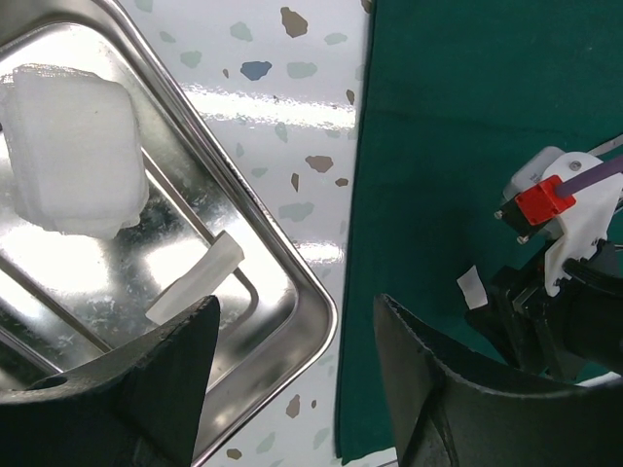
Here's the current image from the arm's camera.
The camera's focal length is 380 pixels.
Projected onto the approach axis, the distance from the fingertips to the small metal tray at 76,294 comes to 39 mm.
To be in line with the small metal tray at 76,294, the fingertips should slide 130 mm left.
